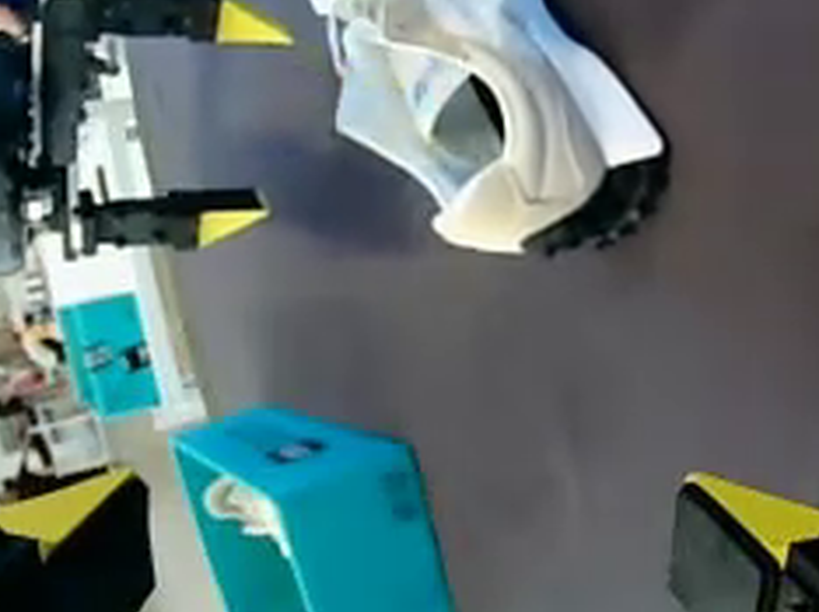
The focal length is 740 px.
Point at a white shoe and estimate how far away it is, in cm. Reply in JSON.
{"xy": [526, 155], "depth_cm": 34.6}
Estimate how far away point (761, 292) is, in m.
0.341
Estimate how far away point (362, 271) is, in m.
0.663
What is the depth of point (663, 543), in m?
0.417
